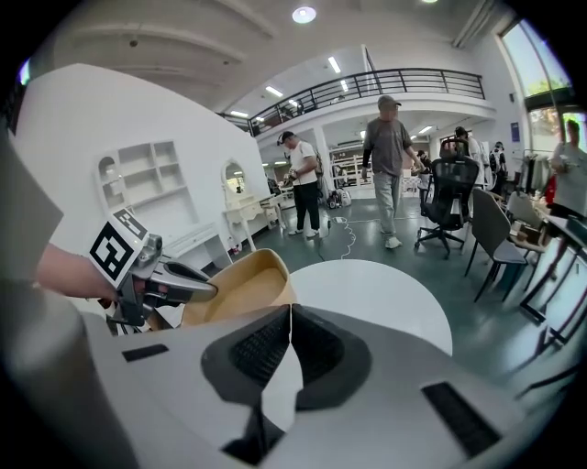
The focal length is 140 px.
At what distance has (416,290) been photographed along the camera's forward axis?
28.7 cm

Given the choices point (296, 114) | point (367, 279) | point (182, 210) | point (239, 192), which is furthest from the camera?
point (296, 114)

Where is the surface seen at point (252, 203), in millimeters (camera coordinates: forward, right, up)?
(2211, -675, 544)

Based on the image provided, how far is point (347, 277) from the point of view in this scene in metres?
0.416

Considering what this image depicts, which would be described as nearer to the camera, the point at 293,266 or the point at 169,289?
the point at 169,289

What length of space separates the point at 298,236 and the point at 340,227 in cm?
75.9

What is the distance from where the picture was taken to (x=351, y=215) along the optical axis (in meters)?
2.779

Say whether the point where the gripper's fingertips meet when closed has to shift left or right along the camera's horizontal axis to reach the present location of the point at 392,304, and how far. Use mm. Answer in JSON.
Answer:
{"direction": "right", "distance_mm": 253}

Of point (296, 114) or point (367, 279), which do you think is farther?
point (296, 114)

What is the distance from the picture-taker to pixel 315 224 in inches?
87.31

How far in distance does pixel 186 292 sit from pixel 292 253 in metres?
1.816

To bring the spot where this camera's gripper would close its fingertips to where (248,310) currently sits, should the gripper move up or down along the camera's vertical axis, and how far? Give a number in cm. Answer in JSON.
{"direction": "down", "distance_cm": 5.8}

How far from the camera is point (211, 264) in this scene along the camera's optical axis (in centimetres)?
202.9

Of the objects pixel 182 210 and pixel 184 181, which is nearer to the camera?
pixel 184 181

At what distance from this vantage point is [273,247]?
224.9 cm

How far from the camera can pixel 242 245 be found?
2.553m

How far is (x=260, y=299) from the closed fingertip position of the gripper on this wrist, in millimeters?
106

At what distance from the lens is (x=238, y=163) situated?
2379 millimetres

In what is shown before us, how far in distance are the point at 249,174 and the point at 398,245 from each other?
9.432ft

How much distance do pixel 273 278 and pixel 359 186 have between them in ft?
15.793

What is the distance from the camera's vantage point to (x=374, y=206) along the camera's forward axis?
3.048 meters

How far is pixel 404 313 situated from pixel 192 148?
269.7 cm

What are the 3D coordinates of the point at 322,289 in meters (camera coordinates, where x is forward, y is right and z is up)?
(0.398, 0.087, -0.158)

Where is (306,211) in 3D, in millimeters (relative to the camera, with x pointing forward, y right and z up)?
(2306, 224, 430)

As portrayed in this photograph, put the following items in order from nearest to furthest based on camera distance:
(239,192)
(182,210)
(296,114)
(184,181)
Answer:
(184,181), (182,210), (239,192), (296,114)

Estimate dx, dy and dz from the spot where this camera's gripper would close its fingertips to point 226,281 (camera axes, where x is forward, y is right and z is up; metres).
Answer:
(0.115, -0.110, -0.025)

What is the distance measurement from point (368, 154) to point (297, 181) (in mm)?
1011
